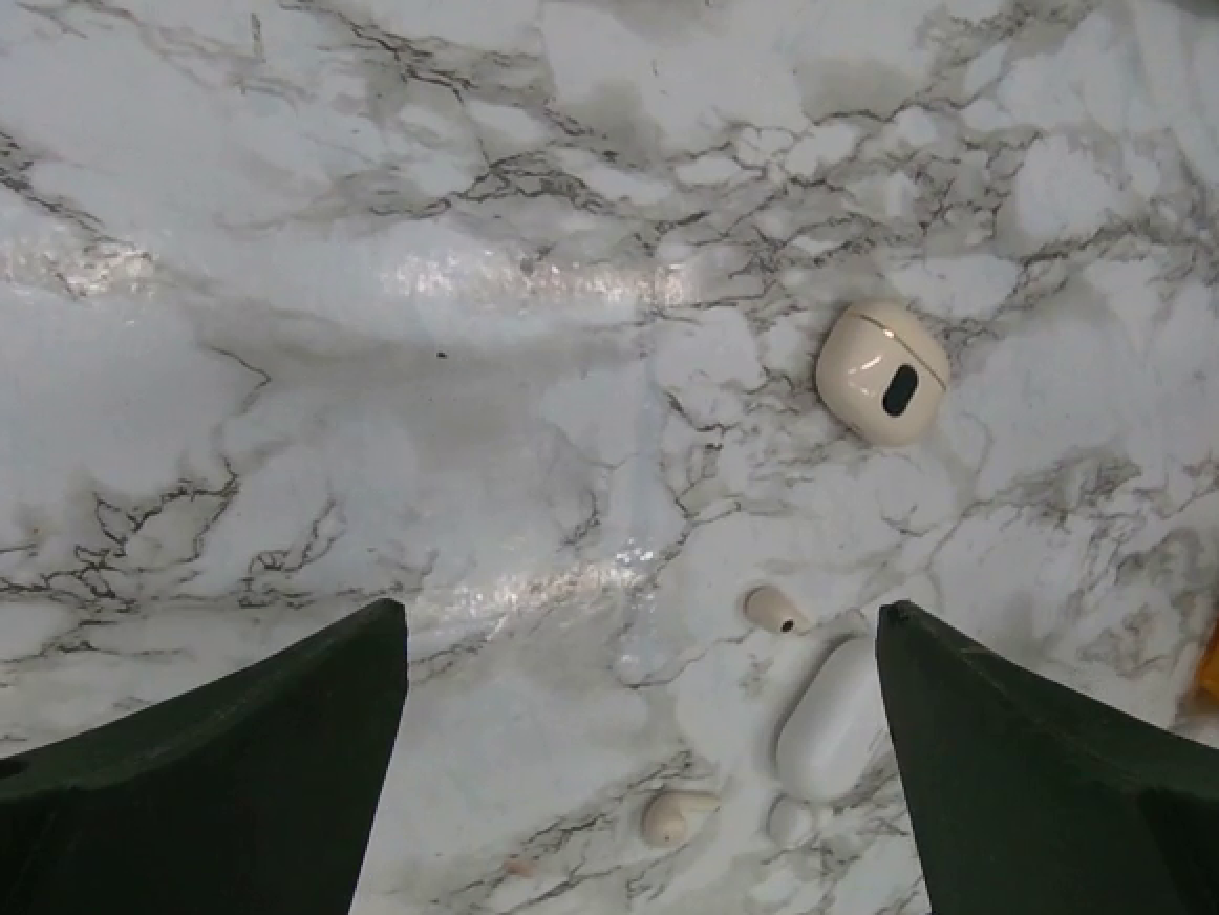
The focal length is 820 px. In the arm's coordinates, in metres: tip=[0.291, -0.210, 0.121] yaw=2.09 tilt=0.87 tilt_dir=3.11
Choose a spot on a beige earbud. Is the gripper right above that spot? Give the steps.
Beige earbud: pixel (664, 817)
Where the gripper would land: (462, 527)
Error right in the image ≈ 0.068 m
Error up in the image ≈ -0.114 m
Image right, in the arm's axes = (cos(yaw), sin(yaw)) = (cos(2.09), sin(2.09)) = (-0.496, 0.868)
Image up, in the arm's axes = (-sin(yaw), cos(yaw)) = (-0.868, -0.496)
Move = error right × image right + error up × image up = 0.068 × (-0.496, 0.868) + (-0.114) × (-0.868, -0.496) = (0.065, 0.116) m
Target = tip + move = (0.291, -0.210) + (0.065, 0.116) = (0.356, -0.094) m
Distance to move = √(0.065² + 0.116²) = 0.133 m
Lined up (within 0.02 m)? 0.133 ≥ 0.02, so no
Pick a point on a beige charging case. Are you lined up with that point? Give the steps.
Beige charging case: pixel (884, 372)
Where the gripper would land: (462, 527)
Error right in the image ≈ 0.143 m
Error up in the image ≈ 0.044 m
Image right, in the arm's axes = (cos(yaw), sin(yaw)) = (cos(2.09), sin(2.09)) = (-0.496, 0.868)
Image up, in the arm's axes = (-sin(yaw), cos(yaw)) = (-0.868, -0.496)
Move = error right × image right + error up × image up = 0.143 × (-0.496, 0.868) + 0.044 × (-0.868, -0.496) = (-0.109, 0.102) m
Target = tip + move = (0.291, -0.210) + (-0.109, 0.102) = (0.182, -0.108) m
Distance to move = √((-0.109)² + 0.102²) = 0.149 m
Lined up (within 0.02 m)? 0.149 ≥ 0.02, so no
